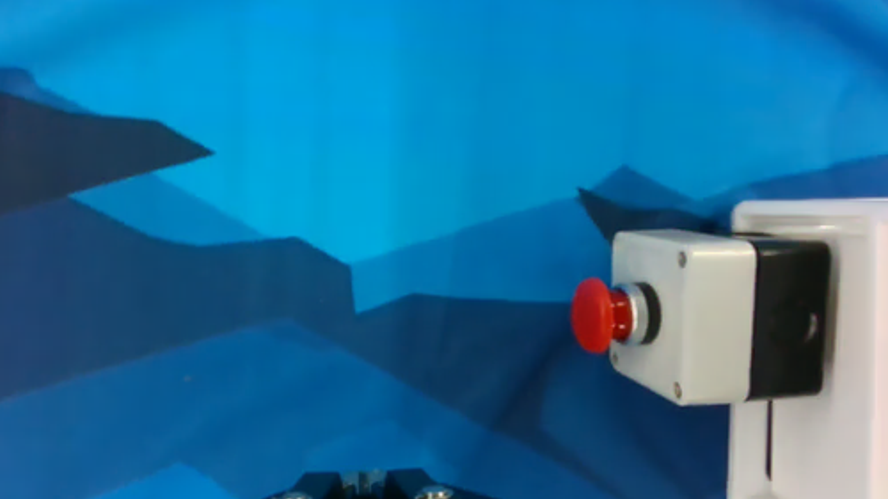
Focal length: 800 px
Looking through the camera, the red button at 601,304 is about 36.6 centimeters away.
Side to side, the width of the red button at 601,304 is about 3.0 centimeters.
